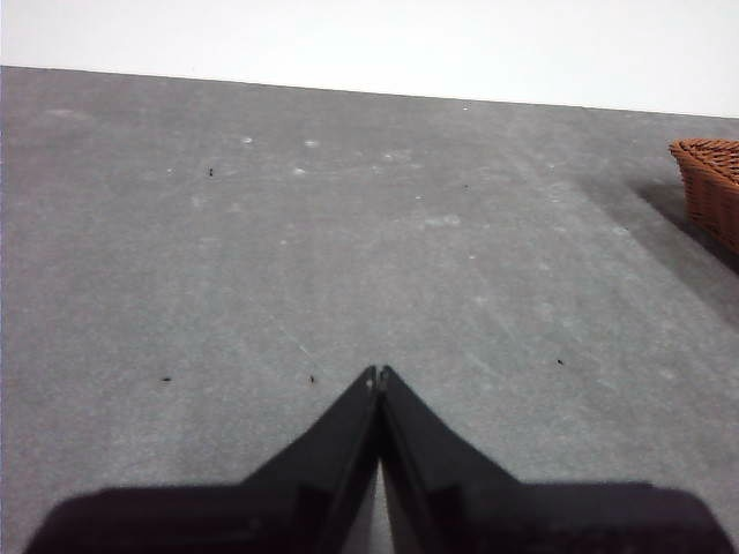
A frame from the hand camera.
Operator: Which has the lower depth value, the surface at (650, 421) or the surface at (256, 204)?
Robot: The surface at (650, 421).
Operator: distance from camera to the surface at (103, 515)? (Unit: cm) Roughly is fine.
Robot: Around 5 cm.
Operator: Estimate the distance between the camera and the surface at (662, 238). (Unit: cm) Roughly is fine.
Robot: Around 46 cm.
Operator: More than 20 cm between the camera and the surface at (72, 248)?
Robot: Yes.
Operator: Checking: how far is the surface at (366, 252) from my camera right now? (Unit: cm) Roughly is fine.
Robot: Around 38 cm.
